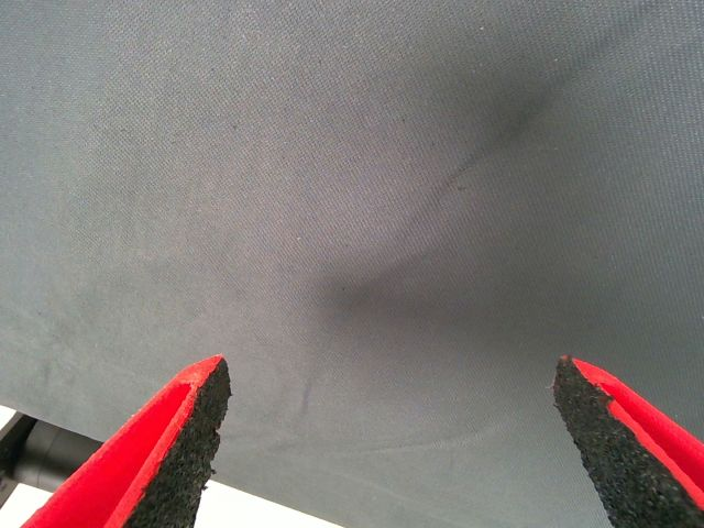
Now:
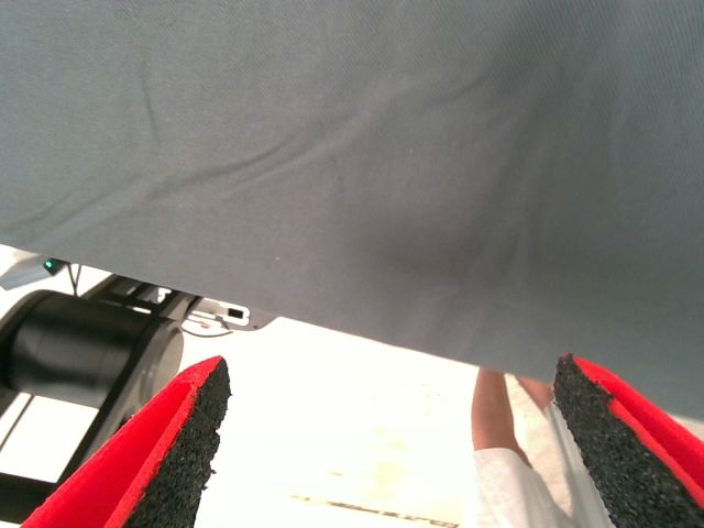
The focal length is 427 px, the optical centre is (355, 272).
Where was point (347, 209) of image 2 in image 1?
[449, 481]
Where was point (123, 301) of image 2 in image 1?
hidden
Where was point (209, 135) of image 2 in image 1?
[352, 421]
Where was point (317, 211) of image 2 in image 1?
[423, 478]
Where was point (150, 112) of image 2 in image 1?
[306, 399]
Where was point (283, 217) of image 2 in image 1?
[392, 477]
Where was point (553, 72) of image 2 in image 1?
hidden
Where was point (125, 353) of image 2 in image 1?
hidden
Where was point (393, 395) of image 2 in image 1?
hidden
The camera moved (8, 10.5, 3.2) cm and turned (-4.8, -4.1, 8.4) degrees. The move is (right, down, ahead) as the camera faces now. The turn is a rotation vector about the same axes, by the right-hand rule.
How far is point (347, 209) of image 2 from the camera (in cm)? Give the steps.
Same point in image 1: (449, 481)
Lens distortion: small
Without the rotation = (449, 481) rotated by (4.8, 4.1, -8.4) degrees = (504, 424)
Shift in y = 424 − 209 = 215 px
Pixels from centre = 424 − 272 = 152 px
Depth = (focal length × move down − pixels from centre × move ahead) / shift = (427 × 10.5 − 152 × 3.2) / 215 = (4483.5 − 486.4) / 215 = 3997.1 / 215 = 18.6 cm
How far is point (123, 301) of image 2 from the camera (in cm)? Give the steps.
Same point in image 1: hidden, so can't triangulate
Depth by eye ≈ 55.6 cm
